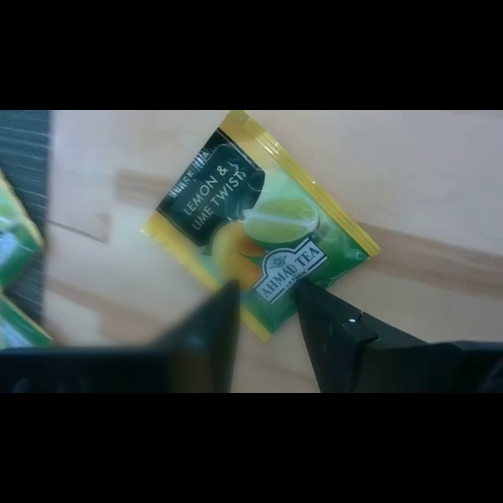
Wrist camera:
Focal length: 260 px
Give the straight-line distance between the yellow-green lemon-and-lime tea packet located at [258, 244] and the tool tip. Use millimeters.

Around 23 mm, I'd say.

